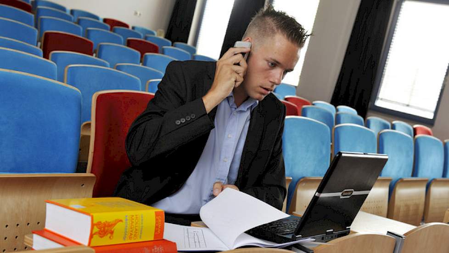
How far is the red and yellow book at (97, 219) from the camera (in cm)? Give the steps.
Endpoints: (44, 223), (164, 220)
Real size ≈ 28.5 cm
Size in the image = √((164 − 44)² + (223 − 220)²) = 120 px
Focal length ≈ 490 px
Depth = focal length × real size / size in the image = 490 × 28.5 / 120 = 116.4 cm
